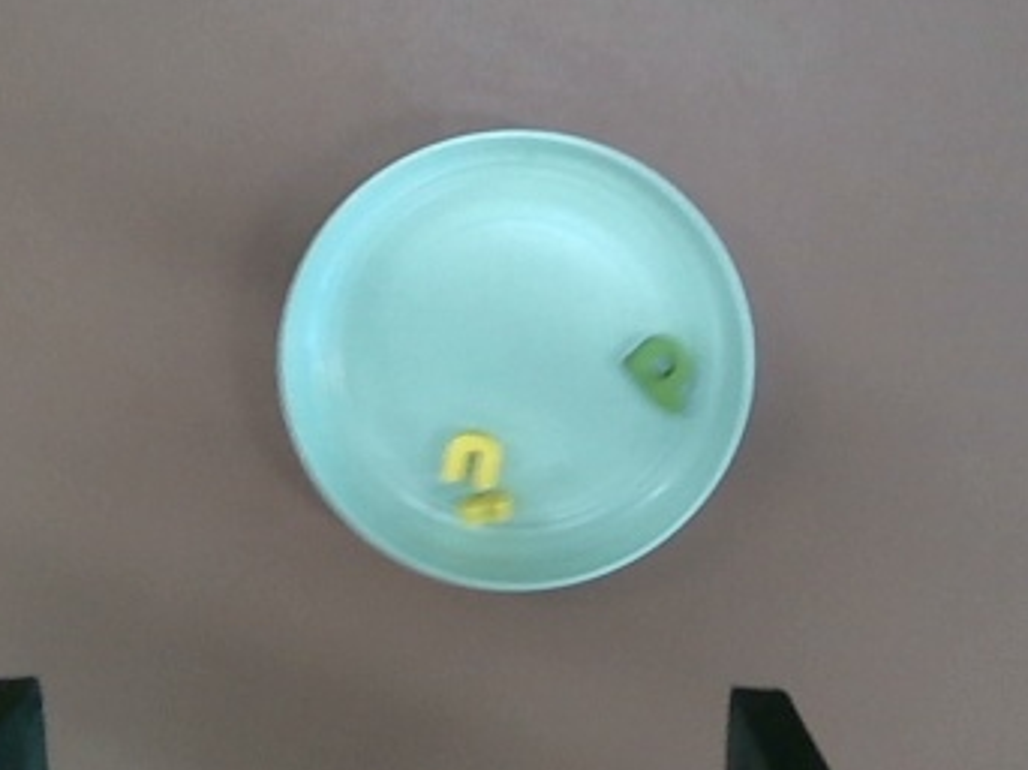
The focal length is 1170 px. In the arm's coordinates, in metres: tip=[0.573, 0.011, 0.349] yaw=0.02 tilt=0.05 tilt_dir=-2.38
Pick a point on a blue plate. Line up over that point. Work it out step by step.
Blue plate: at (482, 290)
Going straight down, the gripper lands at: (469, 313)
Gap right in the image ≈ 0.005 m
Gap up in the image ≈ 0.010 m
Image right, in the arm's axes = (cos(yaw), sin(yaw)) = (cos(0.02), sin(0.02)) = (1.000, 0.020)
Image up, in the arm's axes = (-sin(yaw), cos(yaw)) = (-0.020, 1.000)
Move = gap right × image right + gap up × image up = 0.005 × (1.000, 0.020) + 0.010 × (-0.020, 1.000) = (0.005, 0.010) m
New position = tip + move = (0.573, 0.011) + (0.005, 0.010) = (0.578, 0.021) m
Length of the move = √(0.005² + 0.010²) = 0.011 m
Lined up before the move (within 0.02 m)? 0.011 < 0.02, so yes
